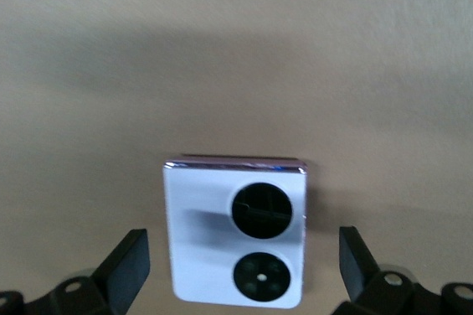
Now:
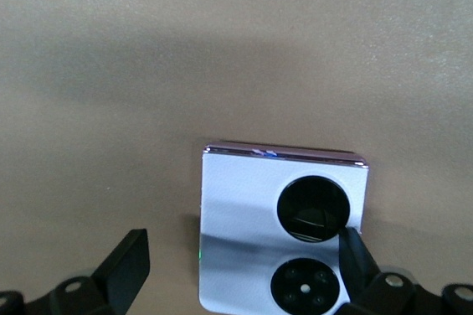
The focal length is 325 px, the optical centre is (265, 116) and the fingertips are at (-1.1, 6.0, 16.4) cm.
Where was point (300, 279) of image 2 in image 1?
[257, 270]
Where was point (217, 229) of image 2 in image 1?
[183, 231]
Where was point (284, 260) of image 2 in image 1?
[241, 254]
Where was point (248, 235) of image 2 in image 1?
[209, 235]
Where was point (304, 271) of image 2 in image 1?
[259, 263]
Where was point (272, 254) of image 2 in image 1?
[231, 250]
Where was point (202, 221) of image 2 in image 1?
[169, 225]
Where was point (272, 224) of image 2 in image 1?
[228, 225]
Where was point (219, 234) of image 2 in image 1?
[185, 235]
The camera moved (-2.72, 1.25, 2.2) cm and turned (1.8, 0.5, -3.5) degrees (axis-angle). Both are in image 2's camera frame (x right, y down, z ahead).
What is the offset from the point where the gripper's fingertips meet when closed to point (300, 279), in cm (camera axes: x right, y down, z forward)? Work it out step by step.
Same point in image 1: (257, 270)
Lens distortion: small
With the camera's turn undone = (257, 270) rotated by (-1.8, -0.5, 3.5) degrees = (244, 282)
Shift in x = 244 − 300 = -56 px
Pixels from centre = 244 − 265 = -21 px
Depth = (focal length × move right − pixels from centre × move ahead) ÷ shift = (325 × (-2.72) − (-21) × 2.2) ÷ (-56) = (-884 − (-46.2)) ÷ (-56) = -837.8 ÷ (-56) = 15.0 cm
Right of the camera = (x − centre x) × depth ÷ focal length = (300 − 265) × 15.0 ÷ 325 = 1.6 cm
Down from the camera = (y − centre y) × depth ÷ focal length = (279 − 116) × 15.0 ÷ 325 = 7.5 cm
Offset = (right, down, depth) − fingertips = (1.6, 7.5, 15.0) − (-1.1, 6.0, 16.4) = (2.7, 1.5, -1.4) cm
Would the fingertips close on that exact spot? maybe
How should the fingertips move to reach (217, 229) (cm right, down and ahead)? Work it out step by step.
Same point in image 1: (183, 231)
Lens distortion: small
With the camera's turn undone = (183, 231) rotated by (-1.8, -0.5, 3.5) degrees = (172, 237)
Shift in x = 172 − 217 = -45 px
Pixels from centre = 172 − 265 = -93 px
Depth = (focal length × move right − pixels from centre × move ahead) ÷ shift = (325 × (-2.72) − (-93) × 2.2) ÷ (-45) = (-884 − (-204.6)) ÷ (-45) = -679.4 ÷ (-45) = 15.1 cm
Right of the camera = (x − centre x) × depth ÷ focal length = (217 − 265) × 15.1 ÷ 325 = -2.2 cm
Down from the camera = (y − centre y) × depth ÷ focal length = (229 − 116) × 15.1 ÷ 325 = 5.3 cm
Offset = (right, down, depth) − fingertips = (-2.2, 5.3, 15.1) − (-1.1, 6.0, 16.4) = (-1.1, -0.7, -1.3) cm
Would the fingertips close on that exact spot? yes
